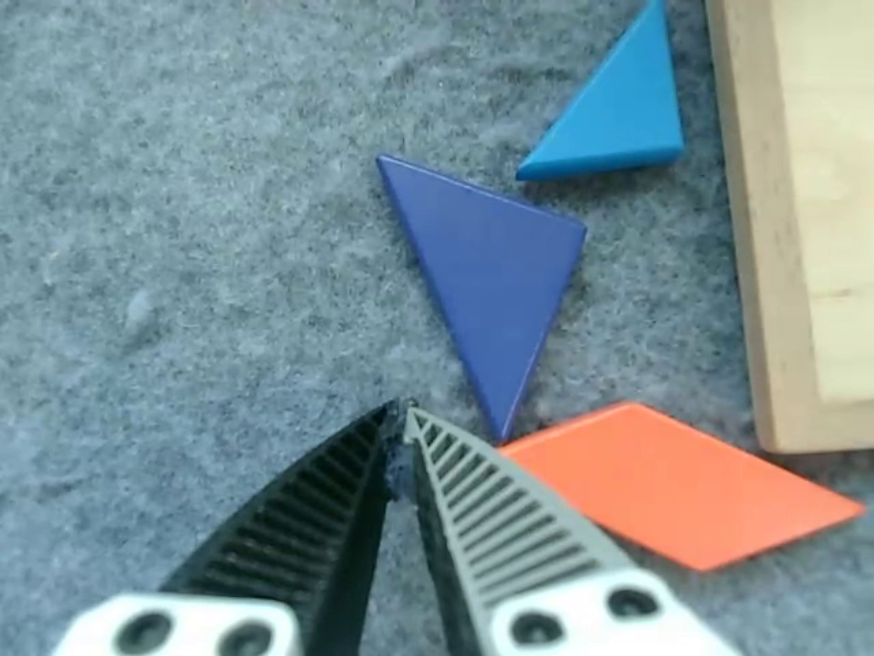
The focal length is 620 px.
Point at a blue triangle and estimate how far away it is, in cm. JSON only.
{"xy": [499, 258], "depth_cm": 12.6}
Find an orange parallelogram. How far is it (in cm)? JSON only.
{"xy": [672, 488], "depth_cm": 12.0}
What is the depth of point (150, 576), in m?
0.138
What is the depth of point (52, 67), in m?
0.148
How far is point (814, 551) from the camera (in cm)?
12.6
